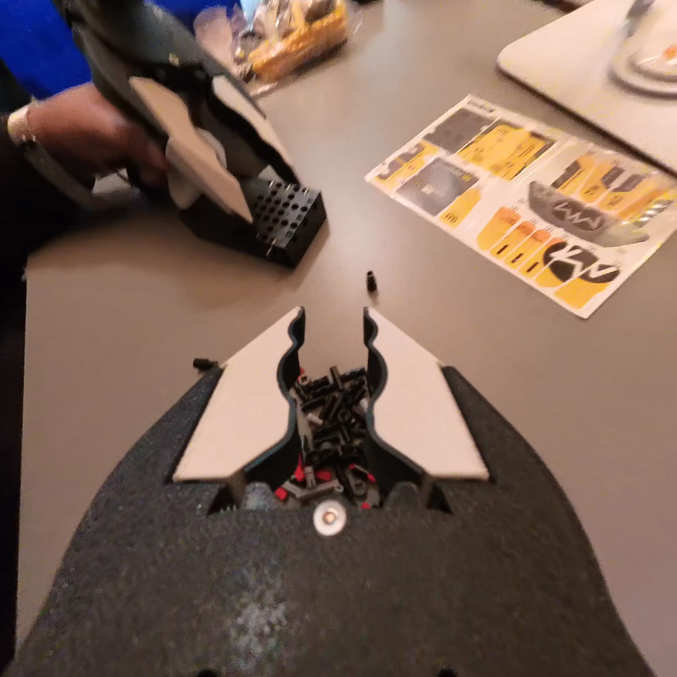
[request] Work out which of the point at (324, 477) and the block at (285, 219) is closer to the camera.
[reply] The point at (324, 477), I think.
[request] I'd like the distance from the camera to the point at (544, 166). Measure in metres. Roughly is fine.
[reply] It's roughly 0.21 metres from the lens.
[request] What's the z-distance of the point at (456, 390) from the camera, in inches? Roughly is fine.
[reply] About 3 inches.
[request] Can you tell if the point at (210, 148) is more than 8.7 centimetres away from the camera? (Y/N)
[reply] Y
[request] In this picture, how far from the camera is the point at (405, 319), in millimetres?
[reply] I'd estimate 187 millimetres.
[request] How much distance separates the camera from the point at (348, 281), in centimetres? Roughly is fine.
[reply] 21 centimetres.
